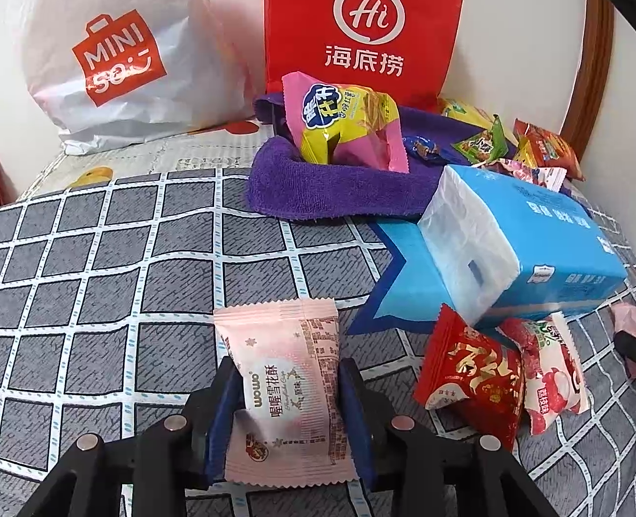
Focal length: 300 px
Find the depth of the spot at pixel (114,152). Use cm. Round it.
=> 26 cm
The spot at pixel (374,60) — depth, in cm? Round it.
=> 30 cm
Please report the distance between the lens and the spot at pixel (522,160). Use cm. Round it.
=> 26 cm
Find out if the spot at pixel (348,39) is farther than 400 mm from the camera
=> No
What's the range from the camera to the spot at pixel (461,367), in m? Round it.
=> 0.11 m
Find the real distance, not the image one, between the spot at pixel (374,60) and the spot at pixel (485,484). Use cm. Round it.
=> 39 cm
